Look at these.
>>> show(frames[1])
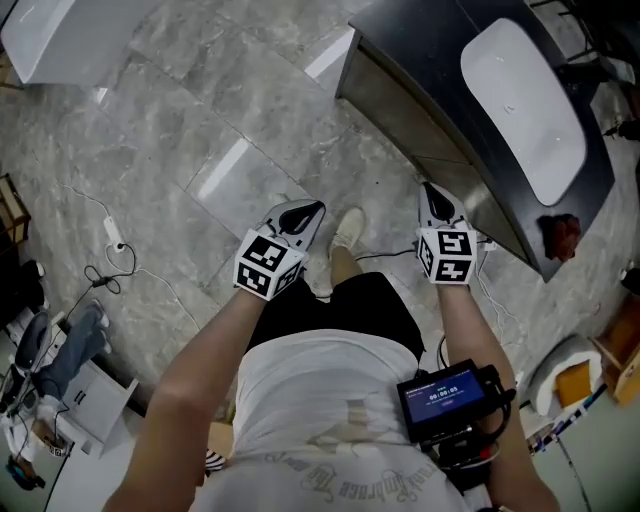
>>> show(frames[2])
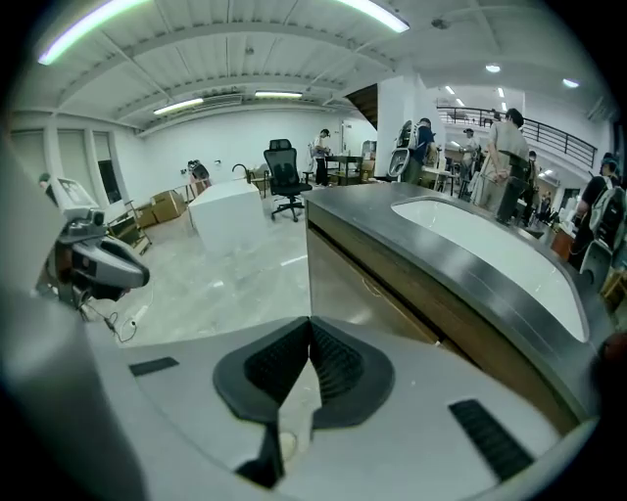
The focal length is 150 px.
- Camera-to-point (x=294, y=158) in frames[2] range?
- 215 cm.
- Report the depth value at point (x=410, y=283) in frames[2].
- 15 cm.
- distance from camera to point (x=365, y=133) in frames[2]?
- 421 cm.
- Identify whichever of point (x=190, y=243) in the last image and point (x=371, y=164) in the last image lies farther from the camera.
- Point (x=371, y=164) in the last image.
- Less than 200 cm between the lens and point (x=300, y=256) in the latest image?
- Yes.
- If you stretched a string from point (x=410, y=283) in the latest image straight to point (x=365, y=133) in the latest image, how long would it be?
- 587 cm.
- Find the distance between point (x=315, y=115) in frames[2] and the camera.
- 391 cm.
